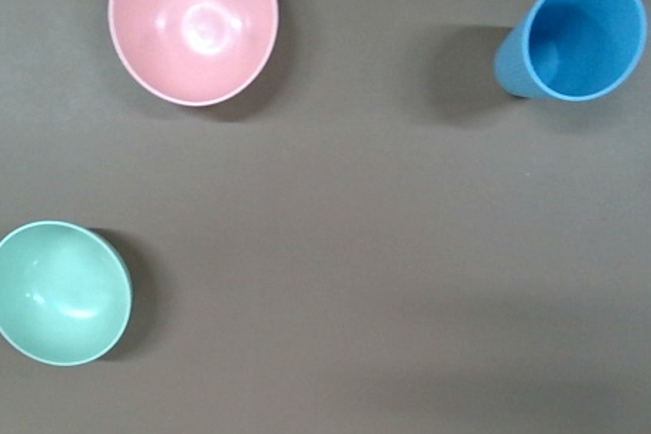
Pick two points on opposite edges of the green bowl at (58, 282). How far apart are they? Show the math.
True size: about 13.4 cm
Opposite edges: (57, 222), (57, 365)
Apparent size = 365 - 222 = 143 px
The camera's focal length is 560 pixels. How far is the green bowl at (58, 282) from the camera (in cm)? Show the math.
Distance = focal length * true size / apparent size = 560 * 13.4 / 143 = 52.5 cm
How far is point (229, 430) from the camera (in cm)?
58.4
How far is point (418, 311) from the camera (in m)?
0.543
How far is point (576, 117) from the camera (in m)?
0.494
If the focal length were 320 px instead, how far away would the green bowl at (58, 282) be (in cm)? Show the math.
Distance = focal length * true size / apparent size = 320 * 13.4 / 143 = 30.0 cm
